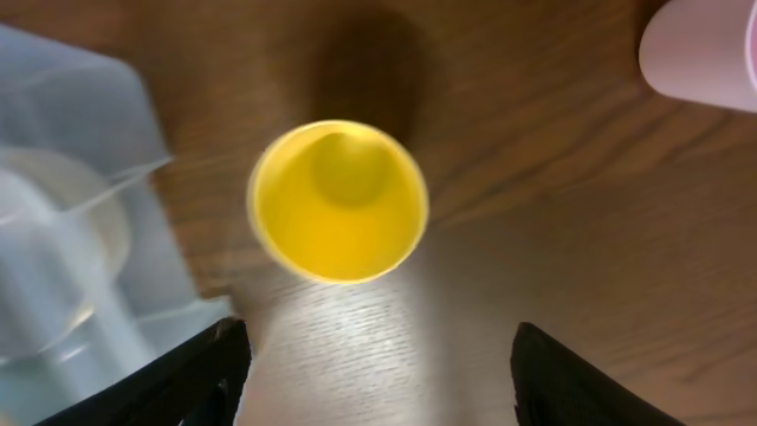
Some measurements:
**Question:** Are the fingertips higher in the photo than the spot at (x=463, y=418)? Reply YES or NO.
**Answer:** YES

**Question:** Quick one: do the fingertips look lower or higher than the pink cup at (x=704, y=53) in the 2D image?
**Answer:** lower

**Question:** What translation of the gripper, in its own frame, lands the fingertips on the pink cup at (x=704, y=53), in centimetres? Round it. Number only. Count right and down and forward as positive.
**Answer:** (15, -6, 12)

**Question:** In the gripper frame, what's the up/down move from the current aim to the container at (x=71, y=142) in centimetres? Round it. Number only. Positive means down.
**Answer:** -1

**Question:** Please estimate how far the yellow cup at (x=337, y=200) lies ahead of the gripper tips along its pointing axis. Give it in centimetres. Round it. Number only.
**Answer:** 16

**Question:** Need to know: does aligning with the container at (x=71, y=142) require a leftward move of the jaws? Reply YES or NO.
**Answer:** YES

